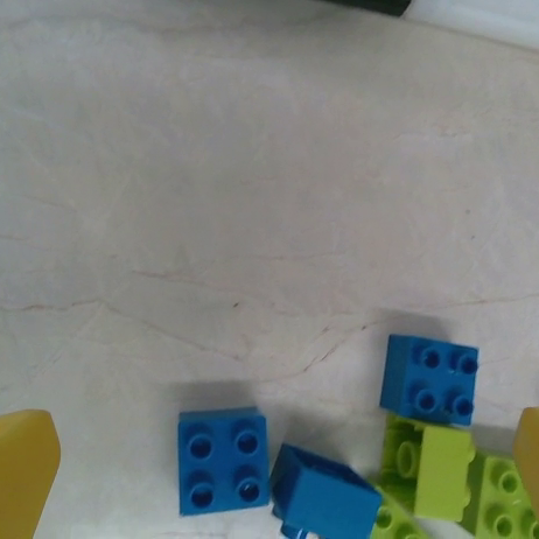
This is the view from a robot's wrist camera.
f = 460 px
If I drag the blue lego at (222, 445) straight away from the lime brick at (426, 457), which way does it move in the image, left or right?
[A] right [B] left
B
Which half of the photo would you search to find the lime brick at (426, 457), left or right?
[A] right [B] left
A
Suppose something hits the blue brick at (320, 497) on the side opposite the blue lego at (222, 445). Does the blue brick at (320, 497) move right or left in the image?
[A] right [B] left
B
